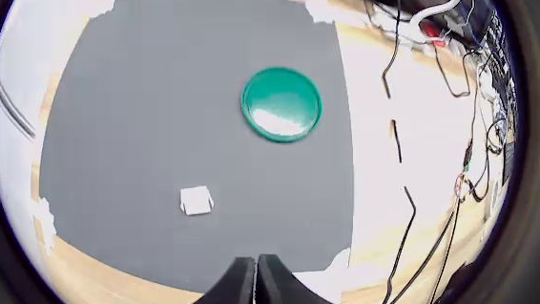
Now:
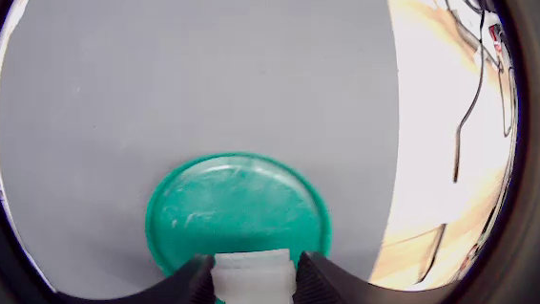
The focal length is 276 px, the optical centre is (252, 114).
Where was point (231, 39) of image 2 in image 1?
[274, 37]
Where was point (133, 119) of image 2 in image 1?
[237, 58]
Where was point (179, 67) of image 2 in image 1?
[256, 43]
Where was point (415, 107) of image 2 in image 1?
[350, 62]
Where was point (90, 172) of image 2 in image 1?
[210, 78]
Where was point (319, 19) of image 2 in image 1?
[305, 32]
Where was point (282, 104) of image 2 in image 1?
[295, 56]
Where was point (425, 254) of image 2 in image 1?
[389, 137]
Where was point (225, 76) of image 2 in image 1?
[274, 47]
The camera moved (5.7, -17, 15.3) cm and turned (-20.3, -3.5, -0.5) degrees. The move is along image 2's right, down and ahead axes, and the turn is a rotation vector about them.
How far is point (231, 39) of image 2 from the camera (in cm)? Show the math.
In image 1: (274, 37)
Lens distortion: small
Corrected for the turn = (274, 37) rotated by (20.3, 3.5, 0.5) degrees = (298, -87)
Shift in y = -87 − 39 = -126 px
Pixels from centre = -87 − 114 = -201 px
Depth = (focal length × move down − pixels from centre × move ahead) ÷ shift = (276 × (-17) − (-201) × 15.3) ÷ (-126) = (-4692 − (-3075.3)) ÷ (-126) = -1616.7 ÷ (-126) = 12.8 cm
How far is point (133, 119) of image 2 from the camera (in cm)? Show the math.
In image 1: (237, 58)
Lens distortion: too large to triangulate
Depth ≈ 11.5 cm
